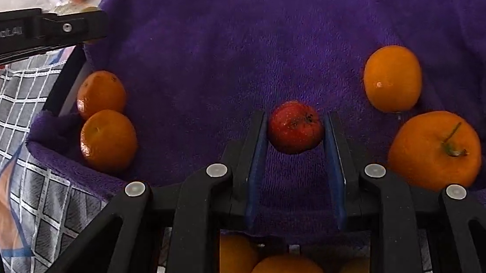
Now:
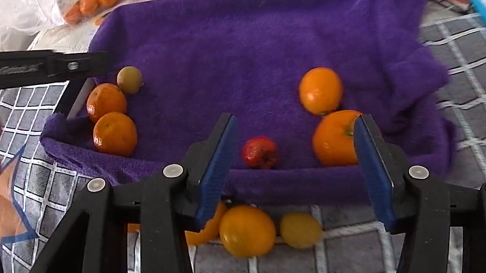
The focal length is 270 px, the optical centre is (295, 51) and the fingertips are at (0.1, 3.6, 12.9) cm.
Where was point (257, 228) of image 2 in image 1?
out of view
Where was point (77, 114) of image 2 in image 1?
[70, 109]
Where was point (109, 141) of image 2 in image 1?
[99, 150]
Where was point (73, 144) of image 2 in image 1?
[60, 152]
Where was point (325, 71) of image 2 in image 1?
[399, 51]
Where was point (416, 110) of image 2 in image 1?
out of view
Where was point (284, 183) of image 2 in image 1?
[341, 218]
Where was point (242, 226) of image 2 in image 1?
out of view
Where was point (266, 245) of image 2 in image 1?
out of view
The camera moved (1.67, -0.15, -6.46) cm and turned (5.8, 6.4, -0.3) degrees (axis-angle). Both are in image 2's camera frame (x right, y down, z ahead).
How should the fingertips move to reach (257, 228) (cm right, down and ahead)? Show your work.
Same point in image 1: out of view, so can't triangulate
Estimated depth ~ 12.8 cm
Right of the camera ~ -2.2 cm
Down from the camera ~ 10.0 cm
From the fingertips = (right, down, depth) - fingertips = (-2.2, 10.0, 12.8) - (0.1, 3.6, 12.9) = (-2.3, 6.4, -0.1) cm
Between the fingers? no
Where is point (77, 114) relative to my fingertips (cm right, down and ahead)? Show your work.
Same point in image 1: (70, 109)
Lens distortion: significant, but it mostly cancels in the depth
Without the rotation = (70, 109) rotated by (-5.8, -6.4, 0.3) degrees = (5, 145)
Disparity in x = 5 - 77 = -72 px
Pixels from centre = 5 - 295 = -290 px
Depth = (focal length * move right - pixels from centre * move ahead) / disparity = (270 * 1.67 - (-290) * (-6.46)) / (-72) = (450.9 - 1873.4) / (-72) = -1422.5 / (-72) = 19.8 cm
Right of the camera ~ -21.8 cm
Down from the camera ~ 6.2 cm
From the fingertips = (right, down, depth) - fingertips = (-21.8, 6.2, 19.8) - (0.1, 3.6, 12.9) = (-21.9, 2.6, 6.9) cm
Between the fingers? no
